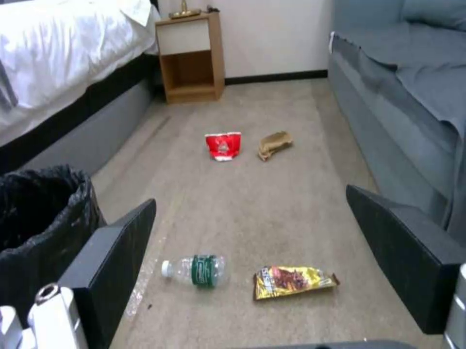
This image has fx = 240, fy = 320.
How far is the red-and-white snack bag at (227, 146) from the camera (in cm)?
109.5
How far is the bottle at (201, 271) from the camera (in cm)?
65.6
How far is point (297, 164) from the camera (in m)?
1.014
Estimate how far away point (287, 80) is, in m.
1.926
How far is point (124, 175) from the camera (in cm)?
111.0
